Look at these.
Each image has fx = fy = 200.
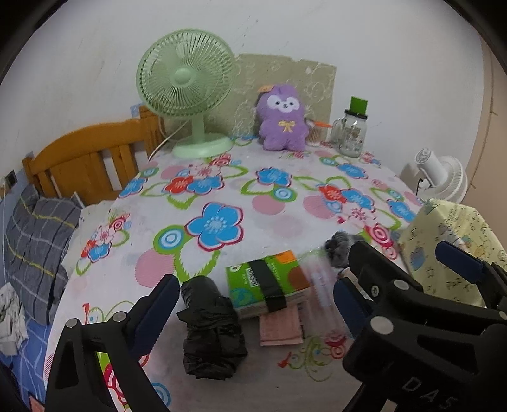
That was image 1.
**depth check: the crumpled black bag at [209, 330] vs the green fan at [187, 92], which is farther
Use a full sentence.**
Of the crumpled black bag at [209, 330] and the green fan at [187, 92], the one sitting further away is the green fan.

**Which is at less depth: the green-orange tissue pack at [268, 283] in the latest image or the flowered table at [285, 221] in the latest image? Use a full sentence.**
Of the flowered table at [285, 221] in the latest image and the green-orange tissue pack at [268, 283] in the latest image, the one nearer the lens is the green-orange tissue pack.

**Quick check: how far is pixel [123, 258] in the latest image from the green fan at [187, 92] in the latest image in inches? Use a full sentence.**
A straight line from pixel [123, 258] in the latest image to the green fan at [187, 92] in the latest image would be 12.8 inches long.

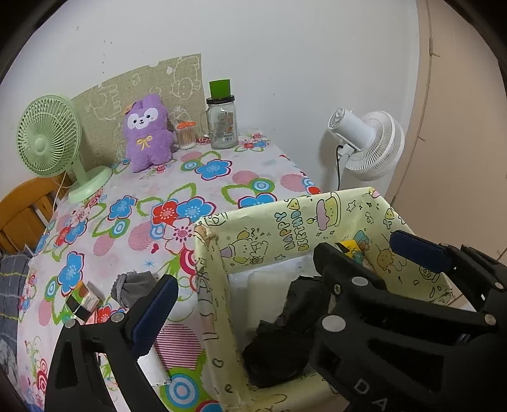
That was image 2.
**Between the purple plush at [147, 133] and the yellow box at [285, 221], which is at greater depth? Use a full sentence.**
Of the pair the purple plush at [147, 133] and the yellow box at [285, 221], the one farther out is the purple plush.

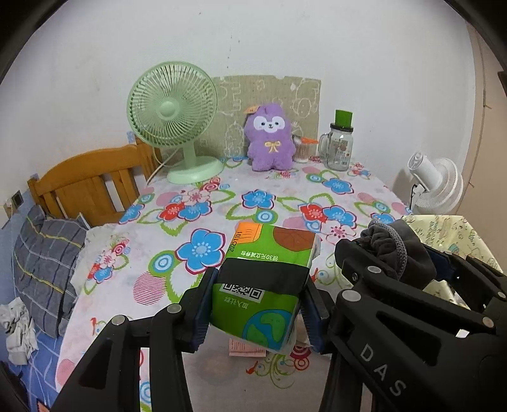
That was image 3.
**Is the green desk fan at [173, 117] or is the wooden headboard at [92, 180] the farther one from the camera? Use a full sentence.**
Given the green desk fan at [173, 117] and the wooden headboard at [92, 180], the farther one from the lens is the wooden headboard.

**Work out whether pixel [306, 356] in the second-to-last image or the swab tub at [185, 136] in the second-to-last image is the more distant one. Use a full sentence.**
Given pixel [306, 356] in the second-to-last image and the swab tub at [185, 136] in the second-to-last image, the farther one from the lens is the swab tub at [185, 136] in the second-to-last image.

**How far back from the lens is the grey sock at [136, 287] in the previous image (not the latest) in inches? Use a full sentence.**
The grey sock at [136, 287] in the previous image (not the latest) is at a depth of 7.1 inches.

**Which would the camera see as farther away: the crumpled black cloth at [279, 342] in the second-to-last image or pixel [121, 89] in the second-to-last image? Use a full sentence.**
Looking at the crumpled black cloth at [279, 342] in the second-to-last image and pixel [121, 89] in the second-to-last image, the one further back is pixel [121, 89] in the second-to-last image.

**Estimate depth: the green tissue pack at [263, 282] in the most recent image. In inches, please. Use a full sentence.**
The green tissue pack at [263, 282] in the most recent image has a depth from the camera of 3.7 inches.

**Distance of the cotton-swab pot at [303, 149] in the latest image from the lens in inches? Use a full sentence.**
The cotton-swab pot at [303, 149] in the latest image lies at roughly 22.1 inches from the camera.

